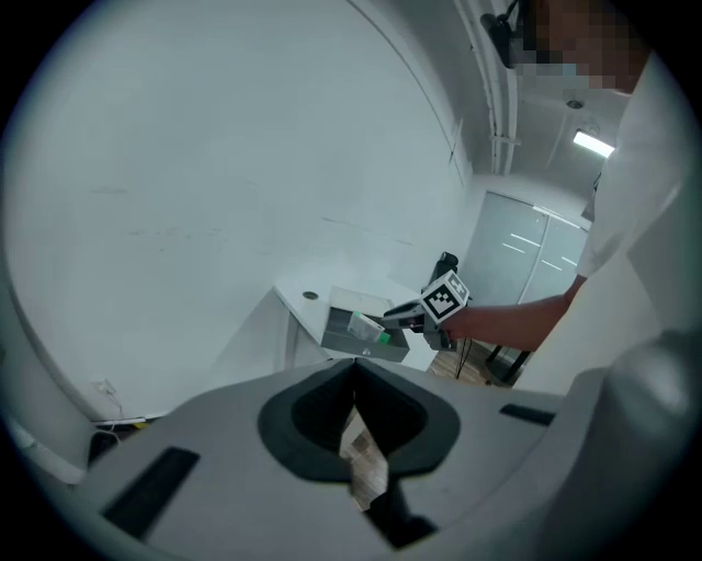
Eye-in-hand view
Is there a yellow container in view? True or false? false
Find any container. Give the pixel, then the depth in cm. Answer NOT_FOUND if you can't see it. (362,343), 38.3 cm
